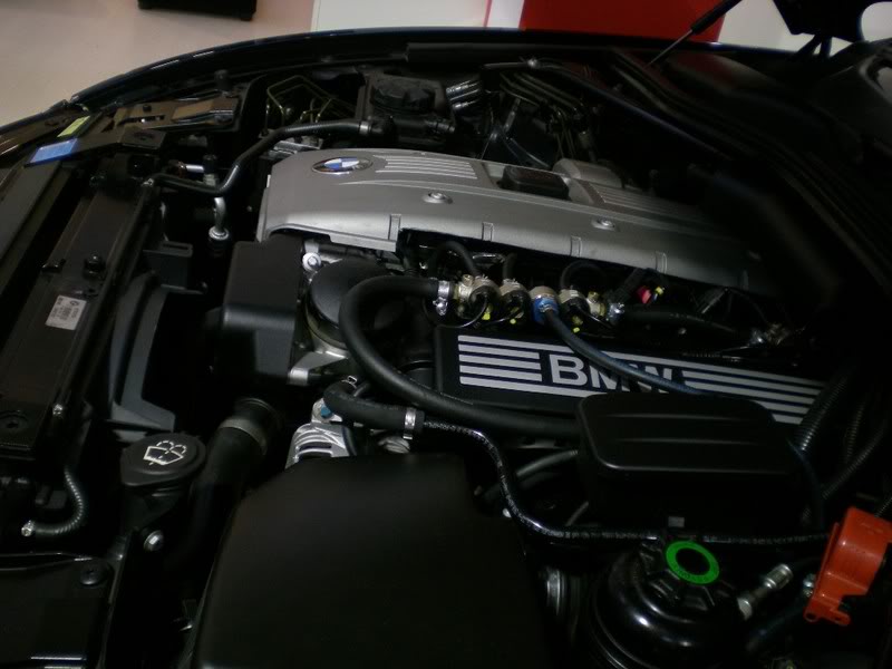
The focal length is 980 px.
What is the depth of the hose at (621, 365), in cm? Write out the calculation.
Opposite edges: (542, 312), (693, 394)
Physical size: about 15.9 cm
Apparent size = sqrt((693 - 542)^2 + (394 - 312)^2) = 172 px
Depth = focal length * physical size / apparent size = 980 * 15.9 / 172 = 90.6 cm
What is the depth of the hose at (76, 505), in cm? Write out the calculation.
Opposite edges: (72, 469), (23, 537)
Physical size: about 6.3 cm
Apparent size = sqrt((72 - 23)^2 + (537 - 469)^2) = 84 px
Depth = focal length * physical size / apparent size = 980 * 6.3 / 84 = 73.5 cm
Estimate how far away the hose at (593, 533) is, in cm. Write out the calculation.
Opposite edges: (420, 423), (816, 541)
Physical size: about 35.1 cm
Apparent size = sqrt((816 - 420)^2 + (541 - 423)^2) = 413 px
Depth = focal length * physical size / apparent size = 980 * 35.1 / 413 = 83.3 cm
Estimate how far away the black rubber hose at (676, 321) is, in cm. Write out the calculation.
Opposite edges: (621, 315), (743, 332)
Physical size: about 13.0 cm
Apparent size = sqrt((743 - 621)^2 + (332 - 315)^2) = 123 px
Depth = focal length * physical size / apparent size = 980 * 13.0 / 123 = 103.6 cm
